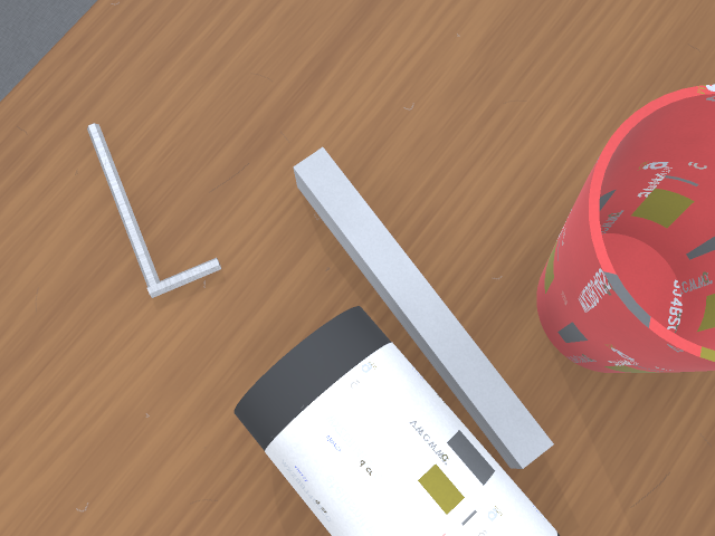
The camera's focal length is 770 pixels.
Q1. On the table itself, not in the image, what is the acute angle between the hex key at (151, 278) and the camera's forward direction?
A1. 24 degrees.

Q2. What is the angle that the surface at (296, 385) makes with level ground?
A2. 14 degrees.

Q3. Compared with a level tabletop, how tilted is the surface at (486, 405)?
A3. 0 degrees.

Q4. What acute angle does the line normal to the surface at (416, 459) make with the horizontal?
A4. 75 degrees.

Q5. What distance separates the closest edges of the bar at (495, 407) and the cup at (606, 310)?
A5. 1 inch.

